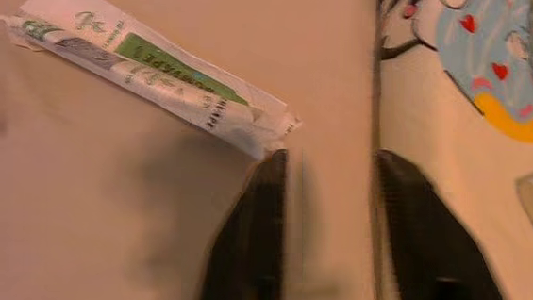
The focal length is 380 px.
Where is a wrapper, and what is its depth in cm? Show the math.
Location: (152, 70)
Edge pixels: (23, 3), (290, 131)
Span in the image = sqrt((290 - 23)**2 + (131 - 3)**2) = 296 px
True span ~ 15.6 cm
Depth = focal length * true span / span in the image = 380 * 15.6 / 296 = 20.0 cm
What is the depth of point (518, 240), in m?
0.198
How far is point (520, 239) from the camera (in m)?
0.199
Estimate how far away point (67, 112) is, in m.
0.191
